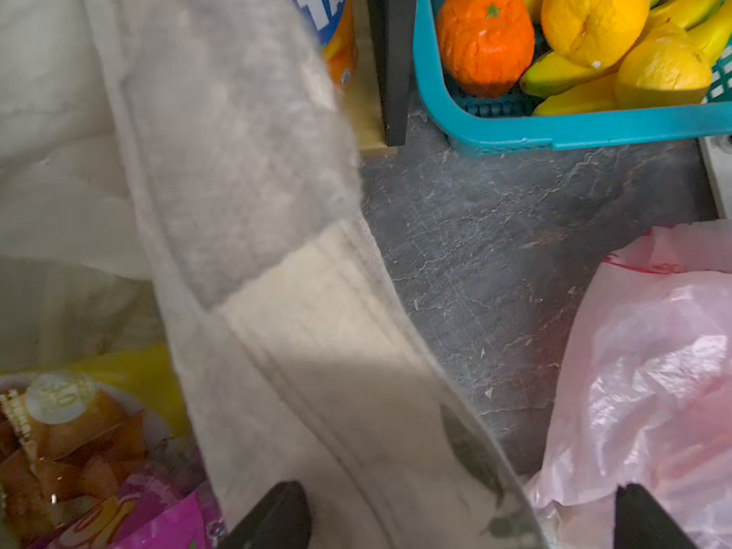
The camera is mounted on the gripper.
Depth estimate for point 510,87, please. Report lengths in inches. 11.5
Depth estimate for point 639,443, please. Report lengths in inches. 7.8
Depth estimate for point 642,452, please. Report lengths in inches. 7.7
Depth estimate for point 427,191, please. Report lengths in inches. 12.3
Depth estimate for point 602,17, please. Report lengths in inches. 9.6
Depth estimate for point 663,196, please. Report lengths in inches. 12.1
